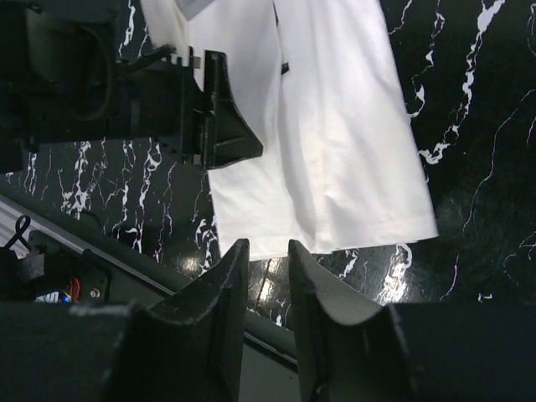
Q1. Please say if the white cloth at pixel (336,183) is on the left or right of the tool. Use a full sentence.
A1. Relative to my fingers, the white cloth at pixel (336,183) is on my right.

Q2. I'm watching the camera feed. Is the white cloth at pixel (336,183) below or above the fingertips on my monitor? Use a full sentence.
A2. In the picture, the white cloth at pixel (336,183) is above the fingertips.

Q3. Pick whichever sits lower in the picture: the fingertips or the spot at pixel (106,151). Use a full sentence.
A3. In the picture, the fingertips appear lower than the spot at pixel (106,151).

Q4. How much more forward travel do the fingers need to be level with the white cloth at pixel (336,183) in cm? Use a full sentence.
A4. The white cloth at pixel (336,183) lies ahead of the gripper tips, along the gripper axis, by 15.3 centimetres.

